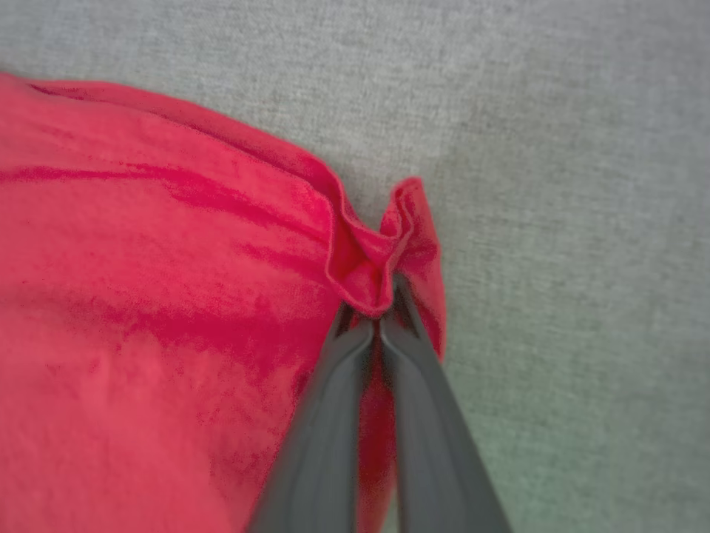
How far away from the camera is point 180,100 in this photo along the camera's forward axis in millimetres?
125

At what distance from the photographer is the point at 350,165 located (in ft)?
0.38

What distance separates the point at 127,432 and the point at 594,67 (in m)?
0.20

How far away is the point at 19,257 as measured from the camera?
130 millimetres

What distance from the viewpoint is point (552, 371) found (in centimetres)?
10.5

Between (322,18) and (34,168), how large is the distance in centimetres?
11.6

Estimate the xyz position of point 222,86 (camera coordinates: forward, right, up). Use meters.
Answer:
(0.123, -0.044, 0.061)

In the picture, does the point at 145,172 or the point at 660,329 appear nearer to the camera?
the point at 660,329

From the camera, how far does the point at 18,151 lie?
0.13 metres

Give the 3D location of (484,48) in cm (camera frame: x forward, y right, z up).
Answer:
(11.3, 4.2, 7.0)

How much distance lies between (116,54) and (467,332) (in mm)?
154

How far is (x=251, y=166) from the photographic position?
0.389ft

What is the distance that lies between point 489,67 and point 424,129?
2.9 centimetres

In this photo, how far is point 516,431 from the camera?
106 mm

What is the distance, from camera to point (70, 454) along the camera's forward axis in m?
0.13

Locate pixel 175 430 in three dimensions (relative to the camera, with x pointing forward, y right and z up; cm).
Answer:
(12.2, -6.0, -5.5)

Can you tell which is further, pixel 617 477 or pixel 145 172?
pixel 145 172

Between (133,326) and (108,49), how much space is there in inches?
3.92

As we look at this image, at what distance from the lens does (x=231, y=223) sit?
0.398 feet

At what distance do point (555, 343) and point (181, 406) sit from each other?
0.397 ft
